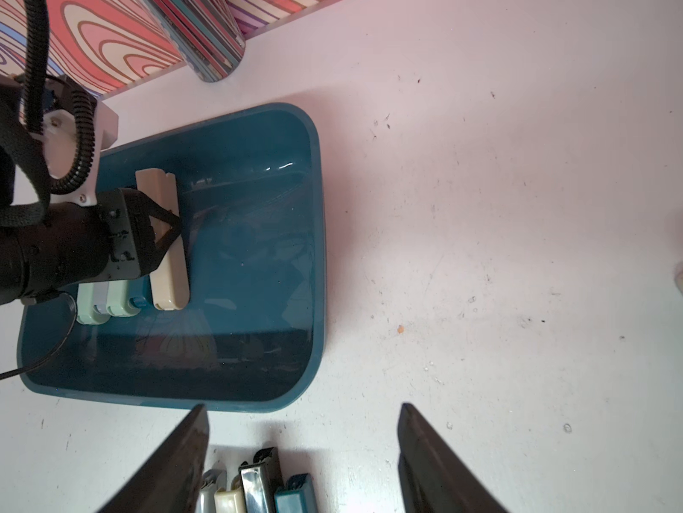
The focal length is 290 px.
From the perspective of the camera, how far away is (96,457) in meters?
0.295

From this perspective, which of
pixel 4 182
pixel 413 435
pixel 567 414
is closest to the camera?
pixel 413 435

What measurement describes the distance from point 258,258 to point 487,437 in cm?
25.2

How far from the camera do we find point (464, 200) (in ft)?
0.918

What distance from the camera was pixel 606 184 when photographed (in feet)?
0.854

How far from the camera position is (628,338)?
0.768 feet

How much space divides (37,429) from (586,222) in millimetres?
631

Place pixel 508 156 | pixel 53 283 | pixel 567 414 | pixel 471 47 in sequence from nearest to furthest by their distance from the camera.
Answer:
pixel 53 283
pixel 567 414
pixel 508 156
pixel 471 47

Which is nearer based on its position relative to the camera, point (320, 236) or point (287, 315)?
point (320, 236)

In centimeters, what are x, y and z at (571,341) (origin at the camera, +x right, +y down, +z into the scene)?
(17.1, 6.0, 24.0)

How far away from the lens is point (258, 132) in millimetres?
286

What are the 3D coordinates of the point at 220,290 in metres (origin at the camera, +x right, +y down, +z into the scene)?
(-0.138, 0.036, 0.311)

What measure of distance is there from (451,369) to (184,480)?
22.4 centimetres

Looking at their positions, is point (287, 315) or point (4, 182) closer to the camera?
point (4, 182)

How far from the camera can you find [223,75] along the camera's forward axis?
38.1cm

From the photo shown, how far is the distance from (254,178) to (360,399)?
24.9cm

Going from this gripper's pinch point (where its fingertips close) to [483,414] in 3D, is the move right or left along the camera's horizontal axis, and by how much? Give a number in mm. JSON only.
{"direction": "right", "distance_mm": 120}

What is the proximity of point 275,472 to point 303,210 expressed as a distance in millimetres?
233

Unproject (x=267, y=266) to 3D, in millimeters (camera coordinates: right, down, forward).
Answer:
(-83, 10, 306)

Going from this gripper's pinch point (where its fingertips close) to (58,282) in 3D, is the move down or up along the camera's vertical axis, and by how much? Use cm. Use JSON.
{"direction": "up", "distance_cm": 3.3}

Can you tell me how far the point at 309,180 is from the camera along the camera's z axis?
1.046 feet

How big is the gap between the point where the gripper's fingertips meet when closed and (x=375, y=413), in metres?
0.181

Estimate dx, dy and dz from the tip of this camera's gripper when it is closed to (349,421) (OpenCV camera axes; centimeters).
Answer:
(1.7, 8.5, 16.2)

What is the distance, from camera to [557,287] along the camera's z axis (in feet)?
0.820

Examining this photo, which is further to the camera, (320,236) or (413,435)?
(320,236)

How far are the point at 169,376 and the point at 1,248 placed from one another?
7.36 inches

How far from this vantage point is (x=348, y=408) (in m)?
0.259
